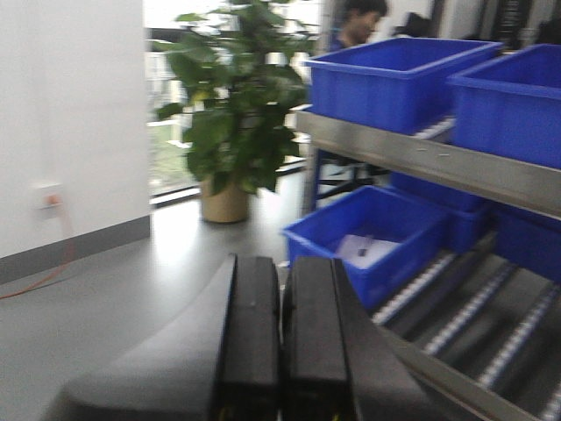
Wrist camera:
The surface at [164, 364] and the surface at [521, 383]: how much farther off is the second one? Answer in a sentence.
The extra depth of the surface at [521, 383] over the surface at [164, 364] is 1.31 m.
Give the range difference of the surface at [258, 141] relative to the surface at [398, 61]. Answer in a sentence.
The front-to-back separation from the surface at [398, 61] back to the surface at [258, 141] is 0.64 m.
Between the surface at [521, 383] and the surface at [398, 61], what's the distance? Answer in a sentence.
distance from the surface at [521, 383] to the surface at [398, 61] is roughly 1.10 m
Pick the nearer of the surface at [454, 127] and the surface at [142, 26]. Answer in a sentence.
Of the surface at [142, 26] and the surface at [454, 127], the one nearer the lens is the surface at [454, 127].
Taking 0.05 m as the threshold, is the surface at [258, 368] beyond it from the camera?
yes
Please compute the straight-line distance between the surface at [142, 26] and the surface at [258, 368]. Answer in a sentence.
The estimated distance from the surface at [258, 368] to the surface at [142, 26] is 2.16 m.
